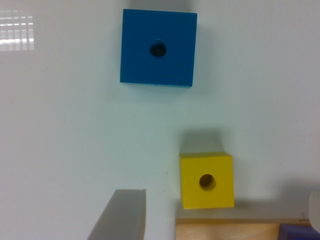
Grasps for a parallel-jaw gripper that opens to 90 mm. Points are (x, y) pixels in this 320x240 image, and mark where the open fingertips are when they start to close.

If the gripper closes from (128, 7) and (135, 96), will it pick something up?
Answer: Yes

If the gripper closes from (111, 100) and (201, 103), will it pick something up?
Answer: No

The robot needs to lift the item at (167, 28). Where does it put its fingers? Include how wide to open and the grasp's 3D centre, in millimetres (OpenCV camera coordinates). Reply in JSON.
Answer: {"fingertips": [[112, 51], [203, 54]], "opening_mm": 90, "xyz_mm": [-3, -66, 304]}

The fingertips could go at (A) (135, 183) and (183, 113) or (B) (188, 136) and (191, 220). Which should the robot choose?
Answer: B

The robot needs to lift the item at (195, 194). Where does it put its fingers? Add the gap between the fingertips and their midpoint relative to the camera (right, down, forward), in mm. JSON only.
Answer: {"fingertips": [[169, 179], [238, 175]], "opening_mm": 70, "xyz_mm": [44, 58, 309]}

